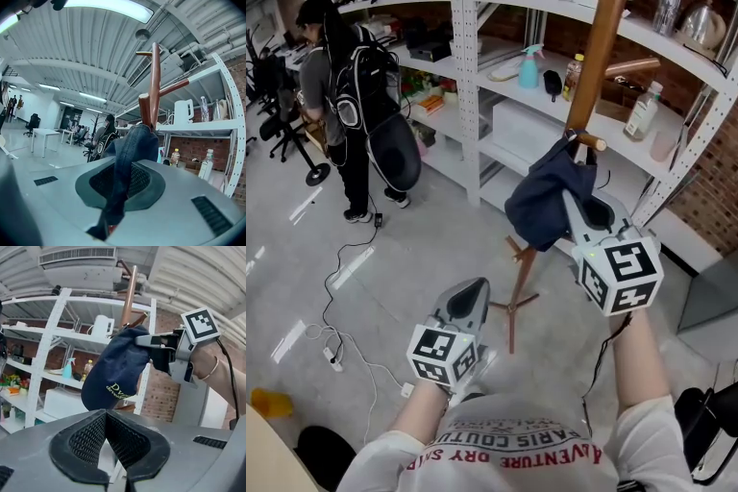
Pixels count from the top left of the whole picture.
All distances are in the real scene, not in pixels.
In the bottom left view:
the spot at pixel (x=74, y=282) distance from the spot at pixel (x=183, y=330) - 1.99 m.
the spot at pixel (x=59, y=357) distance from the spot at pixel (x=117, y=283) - 1.52 m.
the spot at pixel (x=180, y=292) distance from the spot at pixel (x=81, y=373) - 2.33 m.
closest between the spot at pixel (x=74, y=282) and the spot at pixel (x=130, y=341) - The spot at pixel (x=130, y=341).
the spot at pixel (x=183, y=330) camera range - 0.18 m.
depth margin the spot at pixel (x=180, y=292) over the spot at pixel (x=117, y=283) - 0.27 m.
